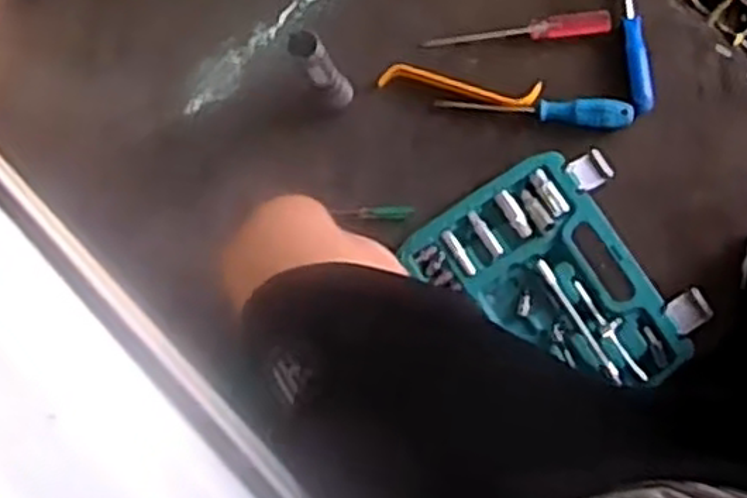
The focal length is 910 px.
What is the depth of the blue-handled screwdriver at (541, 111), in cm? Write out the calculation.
Opposite edges: (439, 109), (634, 111)
Physical size across the line of sight ≈ 20.3 cm
Apparent size = √((634 - 439)² + (111 - 109)²) = 195 px
Depth = focal length × physical size / apparent size = 910 × 20.3 / 195 = 94.7 cm
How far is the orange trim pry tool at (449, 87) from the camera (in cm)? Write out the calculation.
Opposite edges: (379, 76), (538, 100)
Physical size across the line of sight ≈ 17.0 cm
Apparent size = √((538 - 379)² + (100 - 76)²) = 161 px
Depth = focal length × physical size / apparent size = 910 × 17.0 / 161 = 96.1 cm
